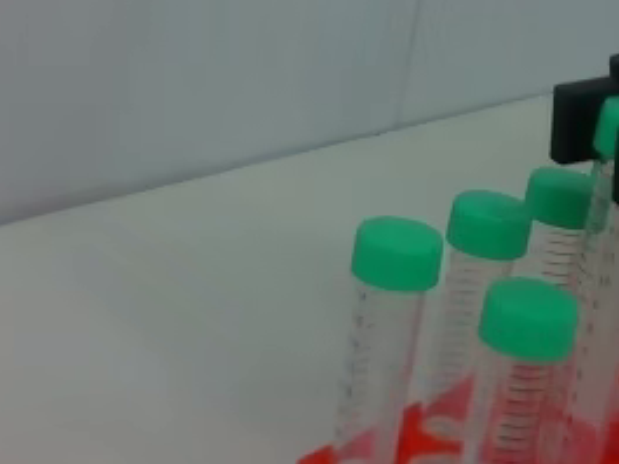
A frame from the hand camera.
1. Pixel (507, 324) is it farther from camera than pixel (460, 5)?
No
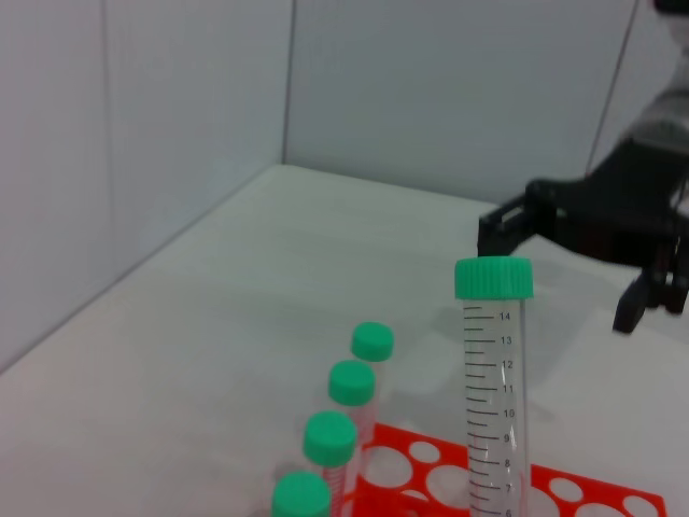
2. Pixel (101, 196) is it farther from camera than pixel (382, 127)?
No
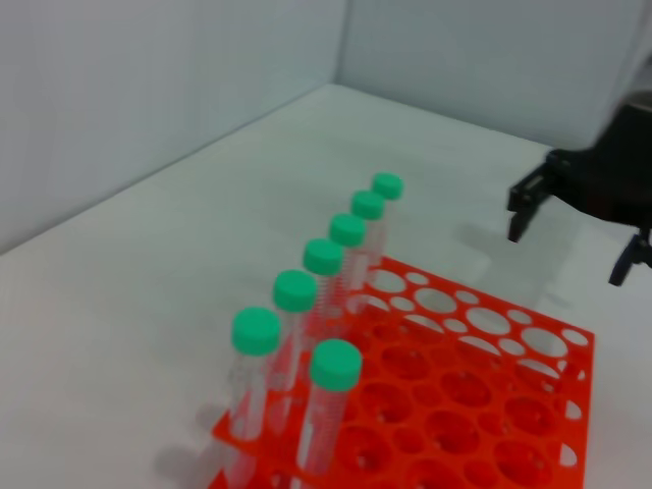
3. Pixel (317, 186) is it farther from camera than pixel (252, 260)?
Yes
